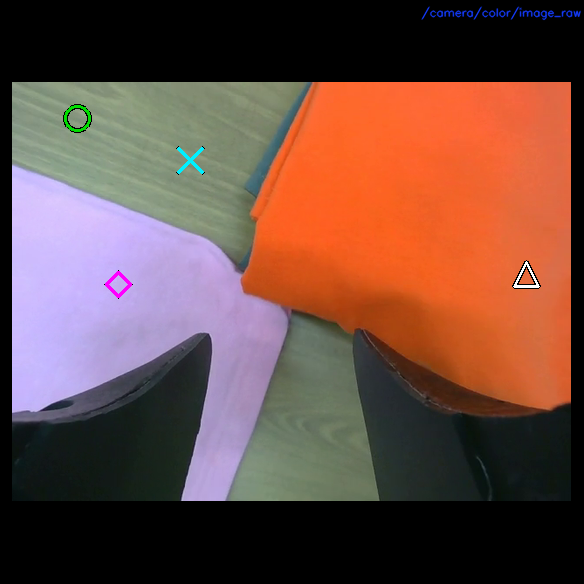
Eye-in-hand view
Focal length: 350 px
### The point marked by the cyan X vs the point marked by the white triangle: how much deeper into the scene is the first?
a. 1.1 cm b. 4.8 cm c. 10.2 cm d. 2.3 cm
b.

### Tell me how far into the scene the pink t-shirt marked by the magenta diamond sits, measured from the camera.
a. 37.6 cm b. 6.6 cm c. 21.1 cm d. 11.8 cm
c.

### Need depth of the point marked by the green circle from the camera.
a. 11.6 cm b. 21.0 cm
b.

